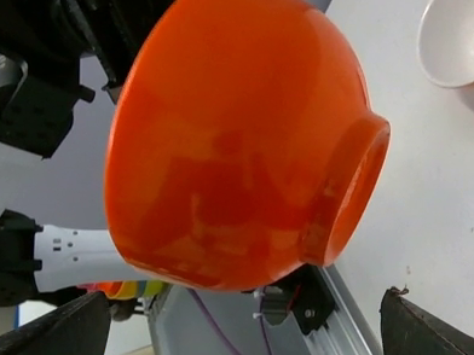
fingertip plane to the orange bowl located at (x=248, y=143) - 0.8 inches
